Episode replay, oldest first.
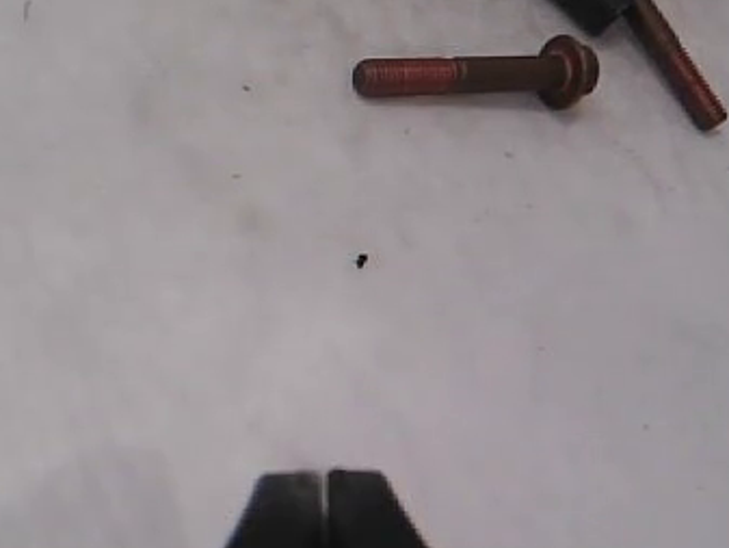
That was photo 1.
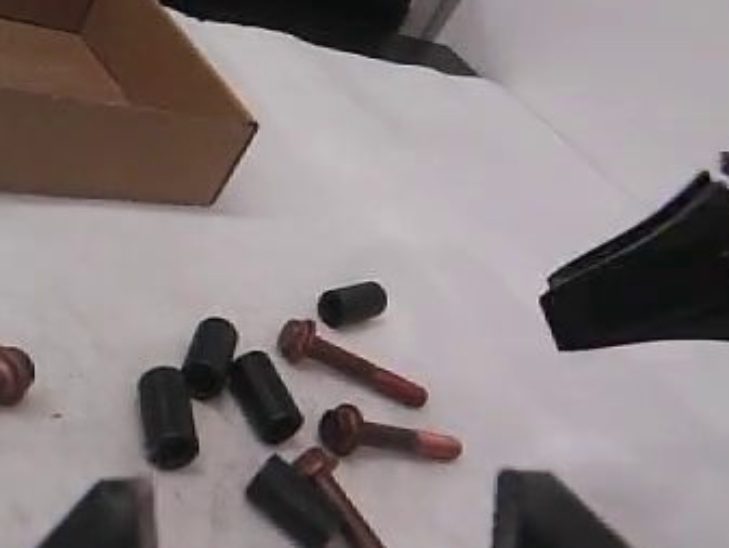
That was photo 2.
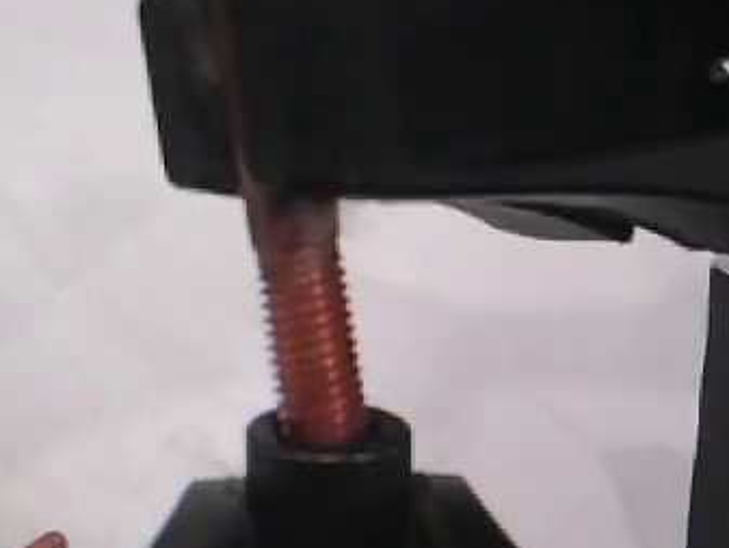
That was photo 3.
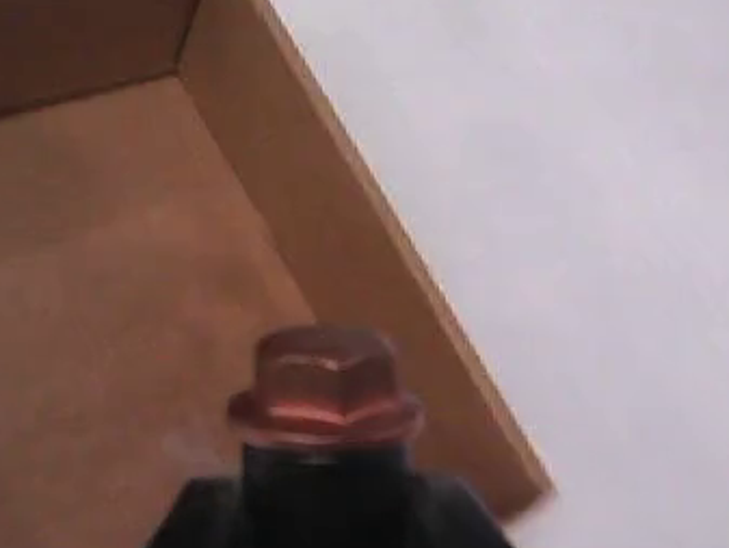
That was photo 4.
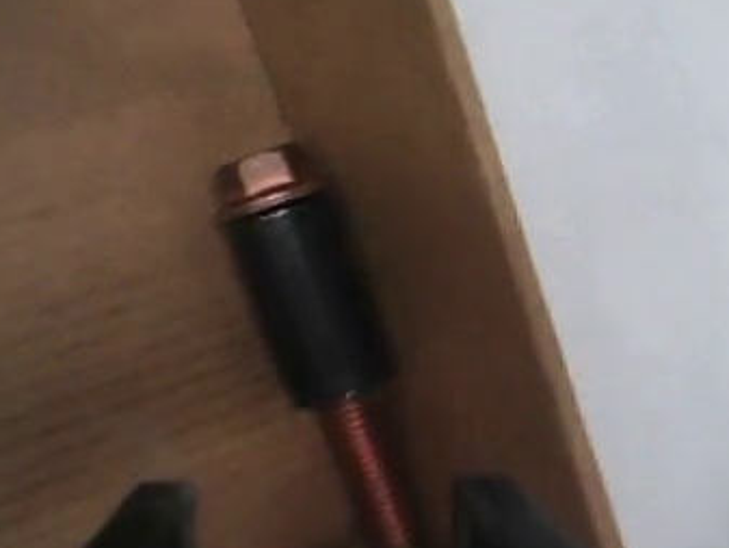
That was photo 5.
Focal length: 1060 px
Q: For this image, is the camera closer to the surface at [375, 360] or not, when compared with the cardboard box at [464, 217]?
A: no
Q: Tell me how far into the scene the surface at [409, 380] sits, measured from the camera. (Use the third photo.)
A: 0.489m
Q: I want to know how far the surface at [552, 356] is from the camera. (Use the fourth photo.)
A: 0.265m
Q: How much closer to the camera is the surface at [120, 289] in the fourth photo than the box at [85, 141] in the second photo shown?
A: 0.201m
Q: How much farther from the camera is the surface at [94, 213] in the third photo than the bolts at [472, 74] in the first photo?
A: 0.194m
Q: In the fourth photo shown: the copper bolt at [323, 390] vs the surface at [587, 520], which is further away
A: the surface at [587, 520]
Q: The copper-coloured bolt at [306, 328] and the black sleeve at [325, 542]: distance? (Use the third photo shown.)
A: 0.021m
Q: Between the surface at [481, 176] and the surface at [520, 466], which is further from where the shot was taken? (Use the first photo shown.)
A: the surface at [481, 176]
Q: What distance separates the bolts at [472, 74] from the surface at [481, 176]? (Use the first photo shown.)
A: 0.027m
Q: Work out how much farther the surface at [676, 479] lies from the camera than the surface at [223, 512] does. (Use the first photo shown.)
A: 0.059m
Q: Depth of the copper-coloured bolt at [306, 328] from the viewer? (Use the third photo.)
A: 0.105m
